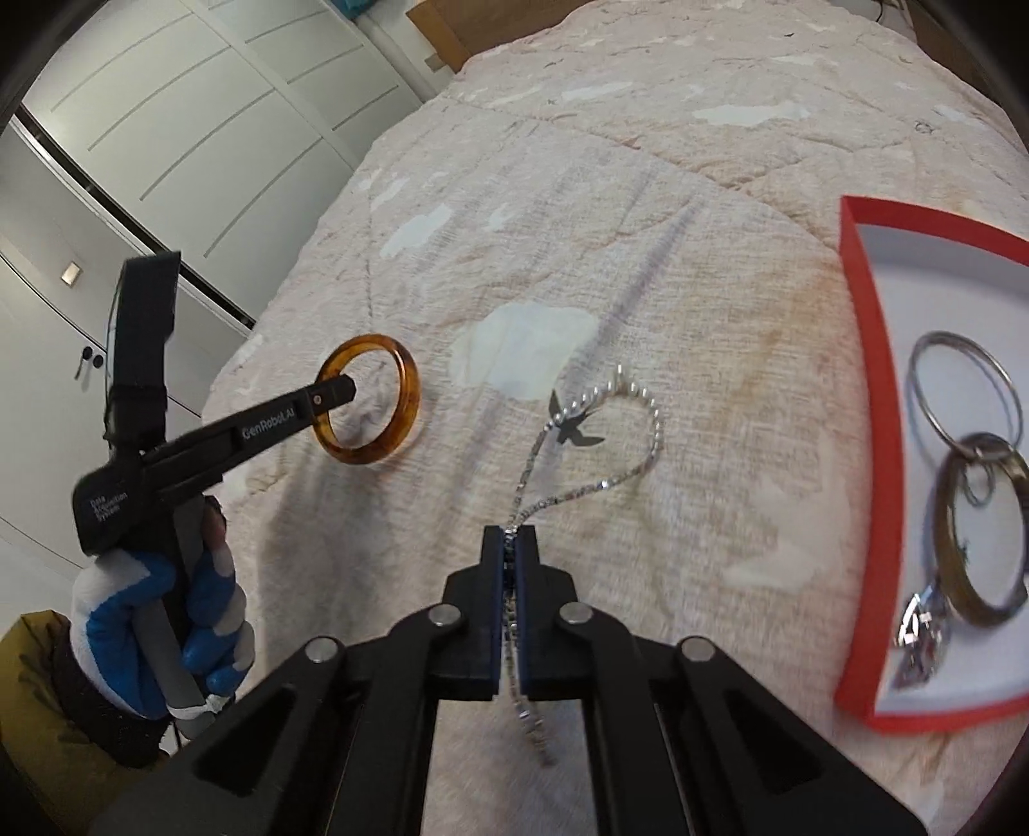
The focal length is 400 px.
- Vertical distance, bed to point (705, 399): 0.0 centimetres.
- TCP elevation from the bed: 2.9 centimetres.
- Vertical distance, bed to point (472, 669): 7.6 centimetres.
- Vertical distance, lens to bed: 14.4 centimetres.
